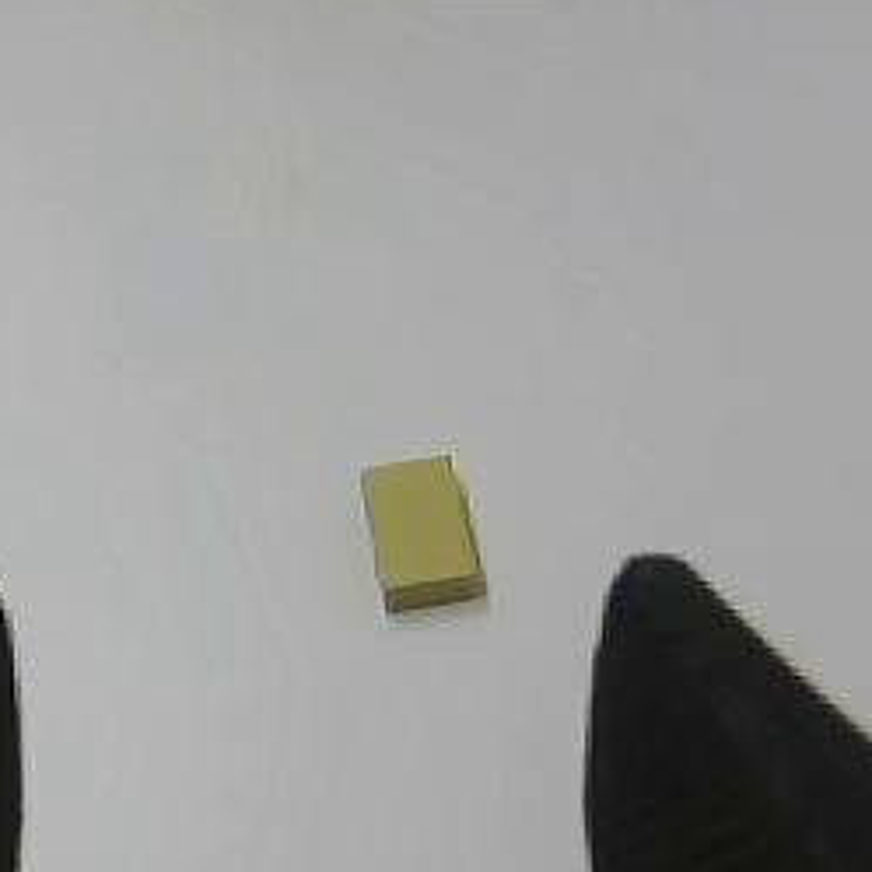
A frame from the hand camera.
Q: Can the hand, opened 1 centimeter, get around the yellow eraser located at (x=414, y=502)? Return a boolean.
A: False
